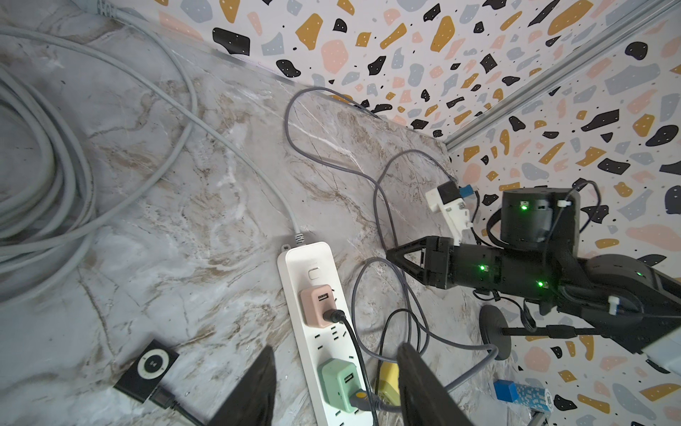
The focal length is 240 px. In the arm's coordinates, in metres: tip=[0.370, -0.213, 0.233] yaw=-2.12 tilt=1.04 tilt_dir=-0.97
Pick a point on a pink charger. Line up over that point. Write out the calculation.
Pink charger: at (316, 304)
Where the gripper would land: (220, 348)
Gap right in the picture ≈ 0.073 m
Gap up in the picture ≈ 0.040 m
Picture right, in the arm's axes = (cos(yaw), sin(yaw)) = (cos(-2.12), sin(-2.12)) = (-0.522, -0.853)
Picture up, in the arm's axes = (-sin(yaw), cos(yaw)) = (0.853, -0.522)
Move = gap right * picture right + gap up * picture up = 0.073 * (-0.522, -0.853) + 0.040 * (0.853, -0.522) = (-0.004, -0.083) m
Goal = tip + move = (0.370, -0.213) + (-0.004, -0.083) = (0.366, -0.296) m
Length of the move = sqrt((-0.004)^2 + (-0.083)^2) = 0.083 m
Lined up to begin with (within 0.02 m)? 0.083 >= 0.02, so no
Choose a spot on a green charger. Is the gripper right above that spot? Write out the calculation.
Green charger: at (337, 380)
Where the gripper would land: (220, 348)
Gap right in the picture ≈ 0.109 m
Gap up in the picture ≈ -0.029 m
Picture right, in the arm's axes = (cos(yaw), sin(yaw)) = (cos(-2.12), sin(-2.12)) = (-0.522, -0.853)
Picture up, in the arm's axes = (-sin(yaw), cos(yaw)) = (0.853, -0.522)
Move = gap right * picture right + gap up * picture up = 0.109 * (-0.522, -0.853) + (-0.029) * (0.853, -0.522) = (-0.082, -0.078) m
Goal = tip + move = (0.370, -0.213) + (-0.082, -0.078) = (0.288, -0.291) m
Length of the move = sqrt((-0.082)^2 + (-0.078)^2) = 0.113 m
Lined up (within 0.02 m)? 0.113 >= 0.02, so no
